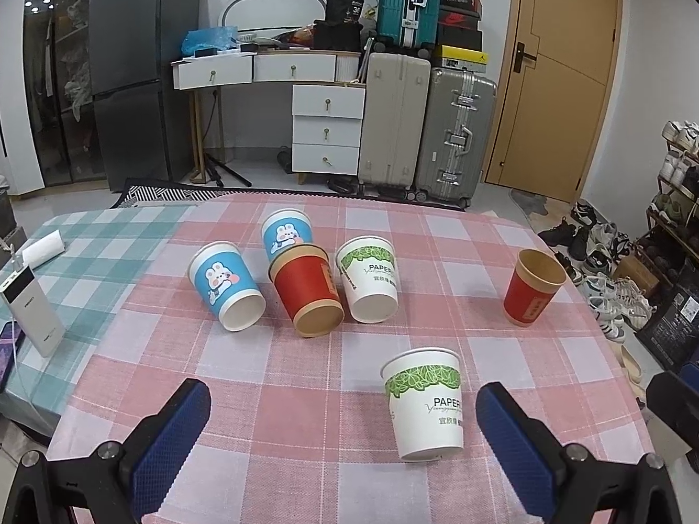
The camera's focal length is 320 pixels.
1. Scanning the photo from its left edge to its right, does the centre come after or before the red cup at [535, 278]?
before
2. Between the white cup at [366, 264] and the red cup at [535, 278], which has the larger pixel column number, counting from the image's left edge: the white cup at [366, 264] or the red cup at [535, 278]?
the red cup
